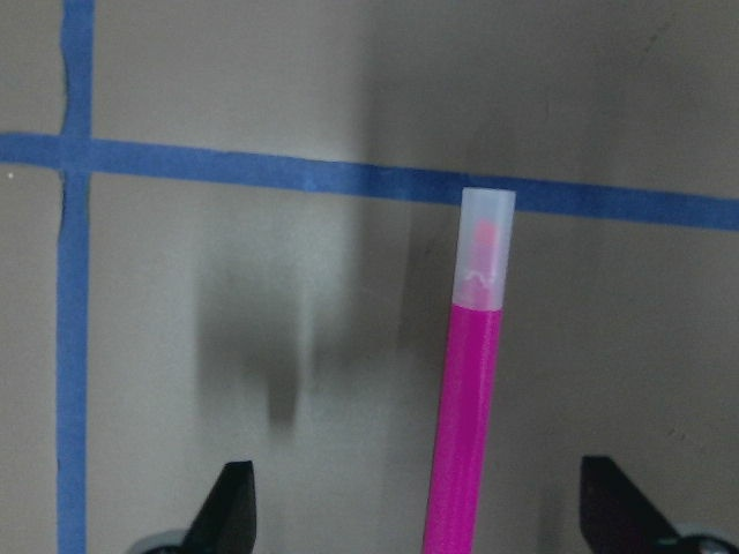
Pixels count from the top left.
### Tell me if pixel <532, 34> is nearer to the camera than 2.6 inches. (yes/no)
No.

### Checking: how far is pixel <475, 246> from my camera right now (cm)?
The camera is 16 centimeters from pixel <475, 246>.

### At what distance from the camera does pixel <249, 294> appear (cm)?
Around 17 centimeters.

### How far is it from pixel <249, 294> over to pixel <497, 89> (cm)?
Just about 10 centimeters.

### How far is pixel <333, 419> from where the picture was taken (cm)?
Somewhere near 18 centimeters.

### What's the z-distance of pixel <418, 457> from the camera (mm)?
The camera is 181 millimeters from pixel <418, 457>.

